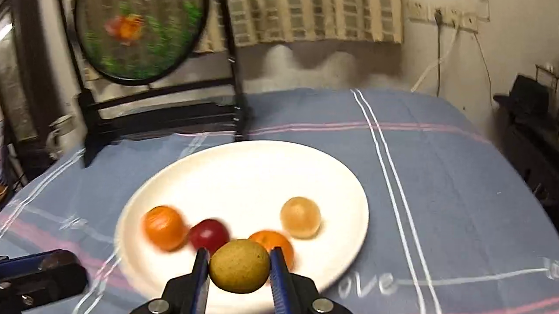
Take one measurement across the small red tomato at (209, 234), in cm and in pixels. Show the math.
Real size ≈ 3.3 cm
Edge pixels: (194, 247), (223, 224)
Apparent size = √((223 - 194)² + (247 - 224)²) = 37 px
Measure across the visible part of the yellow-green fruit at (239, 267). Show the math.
Real size ≈ 2.4 cm
Edge pixels: (239, 239), (239, 293)
Apparent size = 293 - 239 = 54 px
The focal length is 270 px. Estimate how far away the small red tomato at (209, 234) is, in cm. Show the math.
Distance = focal length · real size / apparent size = 270 · 3.3 / 37 = 24.1 cm
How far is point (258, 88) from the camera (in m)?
1.083
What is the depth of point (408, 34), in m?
0.759
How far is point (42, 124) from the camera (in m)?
1.226
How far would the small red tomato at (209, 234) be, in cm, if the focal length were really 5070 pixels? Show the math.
Distance = focal length · real size / apparent size = 5070 · 3.3 / 37 = 452.2 cm
